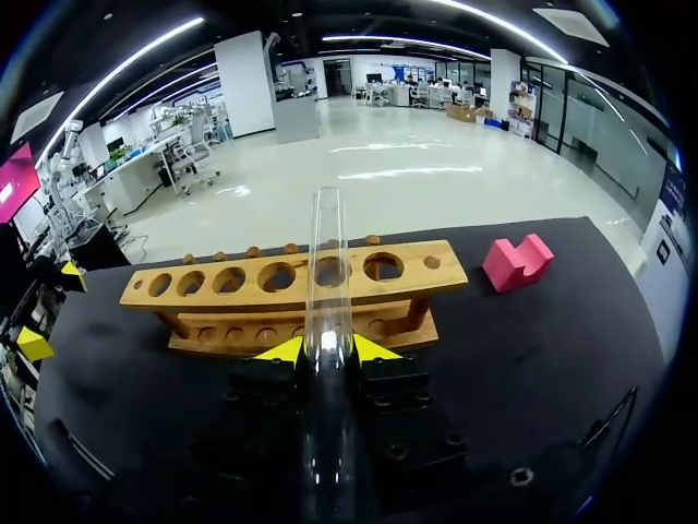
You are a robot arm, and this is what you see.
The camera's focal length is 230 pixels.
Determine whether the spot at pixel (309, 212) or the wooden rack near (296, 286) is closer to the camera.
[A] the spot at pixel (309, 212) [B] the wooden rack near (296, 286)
[B] the wooden rack near (296, 286)

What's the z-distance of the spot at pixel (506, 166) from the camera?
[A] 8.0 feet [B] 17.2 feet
[A] 8.0 feet

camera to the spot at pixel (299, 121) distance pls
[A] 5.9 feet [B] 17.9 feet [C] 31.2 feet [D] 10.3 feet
[D] 10.3 feet

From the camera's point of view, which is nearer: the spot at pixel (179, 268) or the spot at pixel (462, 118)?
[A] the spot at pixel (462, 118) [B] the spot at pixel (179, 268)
[B] the spot at pixel (179, 268)

